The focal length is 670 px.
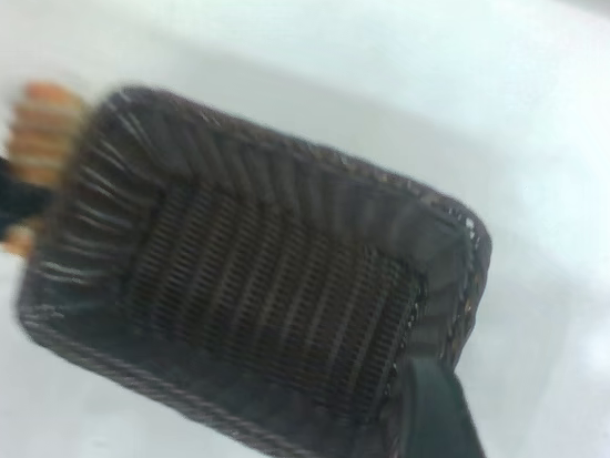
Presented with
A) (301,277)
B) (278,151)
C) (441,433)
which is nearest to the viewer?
(441,433)

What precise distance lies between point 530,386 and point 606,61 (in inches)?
9.79

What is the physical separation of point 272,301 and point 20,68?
1.025ft

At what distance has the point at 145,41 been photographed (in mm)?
586

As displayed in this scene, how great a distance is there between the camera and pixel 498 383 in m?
0.50

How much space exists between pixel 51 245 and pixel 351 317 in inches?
8.74

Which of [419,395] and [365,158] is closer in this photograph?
[419,395]

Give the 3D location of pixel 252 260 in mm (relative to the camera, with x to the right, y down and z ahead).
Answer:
(-42, 25, 532)

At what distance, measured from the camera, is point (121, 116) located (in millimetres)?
464

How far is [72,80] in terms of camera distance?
1.941ft

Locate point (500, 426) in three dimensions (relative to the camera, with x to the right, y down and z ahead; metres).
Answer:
(0.142, 0.144, 0.496)

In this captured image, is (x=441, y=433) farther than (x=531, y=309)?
No

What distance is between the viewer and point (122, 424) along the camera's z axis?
545 mm

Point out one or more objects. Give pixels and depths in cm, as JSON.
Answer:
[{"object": "basket", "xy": [247, 281], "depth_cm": 53.0}]

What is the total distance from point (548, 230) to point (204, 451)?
31.3 centimetres

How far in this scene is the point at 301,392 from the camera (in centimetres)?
50.7

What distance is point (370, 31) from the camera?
55.4 centimetres

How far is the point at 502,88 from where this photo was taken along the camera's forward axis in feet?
1.73
